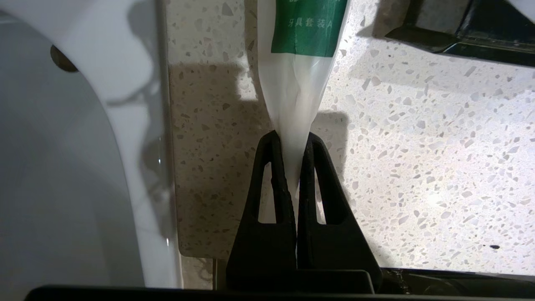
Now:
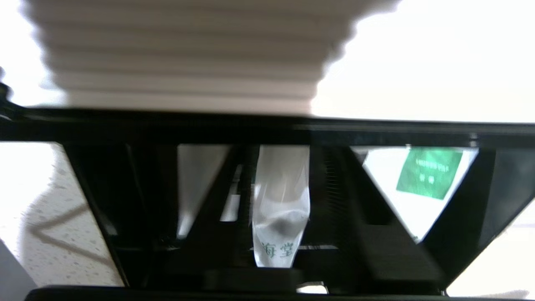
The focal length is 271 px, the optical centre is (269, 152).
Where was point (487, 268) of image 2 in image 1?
out of view
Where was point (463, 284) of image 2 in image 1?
out of view
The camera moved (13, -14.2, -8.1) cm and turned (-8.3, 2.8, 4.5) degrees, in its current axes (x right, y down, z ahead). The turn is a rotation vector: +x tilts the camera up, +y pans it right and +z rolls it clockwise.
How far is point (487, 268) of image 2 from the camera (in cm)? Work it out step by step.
Same point in image 1: out of view, so can't triangulate
Estimated depth ≈ 26.4 cm
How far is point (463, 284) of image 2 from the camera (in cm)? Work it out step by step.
Same point in image 1: out of view, so can't triangulate
Estimated depth ≈ 27.7 cm
